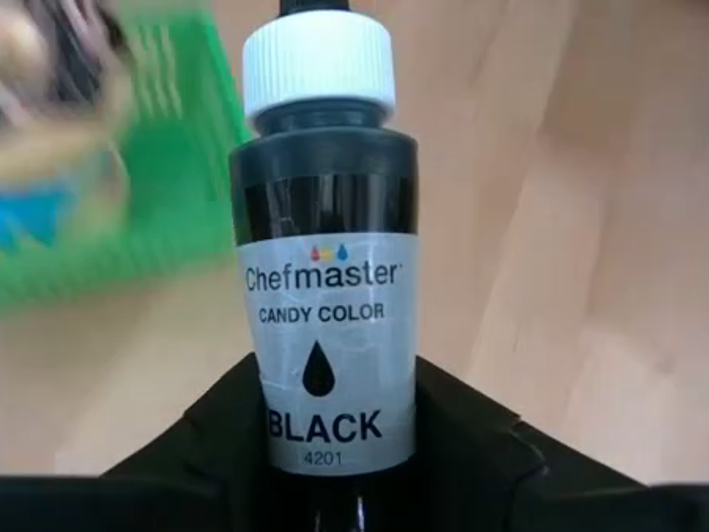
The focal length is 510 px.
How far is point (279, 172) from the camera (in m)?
0.073
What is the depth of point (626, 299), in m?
0.248
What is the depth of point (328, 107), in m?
0.075
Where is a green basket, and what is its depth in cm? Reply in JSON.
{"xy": [178, 123], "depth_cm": 20.9}
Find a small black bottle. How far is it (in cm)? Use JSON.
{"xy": [325, 194], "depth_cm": 7.2}
